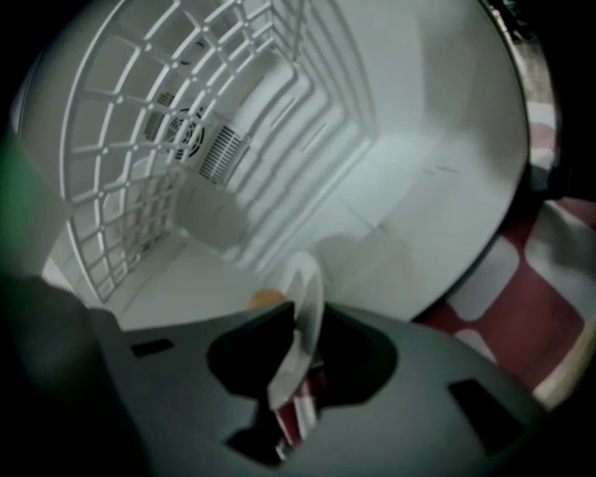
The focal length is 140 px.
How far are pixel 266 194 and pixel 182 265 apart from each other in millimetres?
184

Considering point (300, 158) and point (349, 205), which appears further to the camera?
point (300, 158)

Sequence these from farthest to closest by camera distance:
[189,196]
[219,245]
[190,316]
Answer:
[219,245] → [189,196] → [190,316]

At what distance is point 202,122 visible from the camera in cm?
11.8

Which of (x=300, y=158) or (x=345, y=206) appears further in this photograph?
(x=300, y=158)

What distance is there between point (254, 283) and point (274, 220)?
0.443 feet

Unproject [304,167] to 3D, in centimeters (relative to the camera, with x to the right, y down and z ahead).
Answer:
(0.3, -10.2, 19.8)

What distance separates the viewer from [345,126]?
0.17m

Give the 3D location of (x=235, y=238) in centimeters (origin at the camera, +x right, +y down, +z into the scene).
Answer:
(-12.3, 0.5, 24.3)

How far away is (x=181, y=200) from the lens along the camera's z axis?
0.658 ft

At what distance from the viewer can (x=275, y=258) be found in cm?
25.9

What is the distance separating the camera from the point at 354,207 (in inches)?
5.83

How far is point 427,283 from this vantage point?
6.0cm

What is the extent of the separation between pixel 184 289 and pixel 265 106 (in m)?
0.29

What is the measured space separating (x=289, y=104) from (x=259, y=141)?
67mm

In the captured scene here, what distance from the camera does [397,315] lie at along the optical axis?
0.07 metres

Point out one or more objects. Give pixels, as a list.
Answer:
- white wire rack (121,120)
- orange-brown egg (265,298)

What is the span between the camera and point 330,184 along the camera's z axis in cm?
21.0
